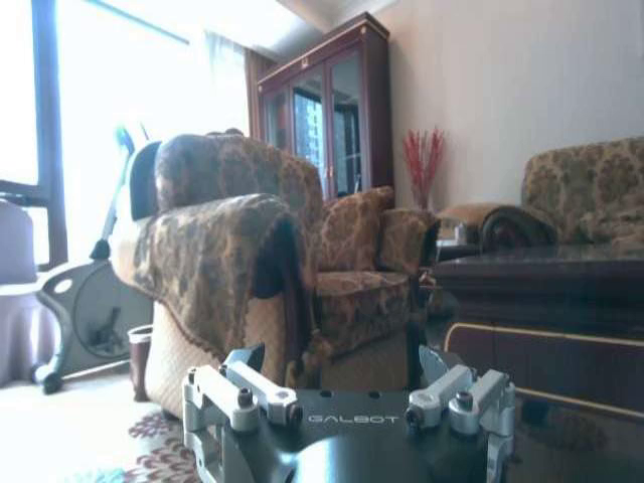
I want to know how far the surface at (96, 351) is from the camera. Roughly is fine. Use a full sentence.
In camera coordinates, the surface at (96, 351) has a depth of 201 cm.
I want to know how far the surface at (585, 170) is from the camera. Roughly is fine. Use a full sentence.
In camera coordinates, the surface at (585, 170) has a depth of 195 cm.
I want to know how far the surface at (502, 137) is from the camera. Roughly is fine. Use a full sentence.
In camera coordinates, the surface at (502, 137) has a depth of 246 cm.
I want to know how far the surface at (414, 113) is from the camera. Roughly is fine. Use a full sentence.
In camera coordinates, the surface at (414, 113) has a depth of 291 cm.
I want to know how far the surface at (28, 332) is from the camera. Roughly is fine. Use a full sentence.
In camera coordinates, the surface at (28, 332) has a depth of 201 cm.
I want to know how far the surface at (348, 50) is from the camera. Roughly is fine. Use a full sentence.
In camera coordinates, the surface at (348, 50) has a depth of 293 cm.
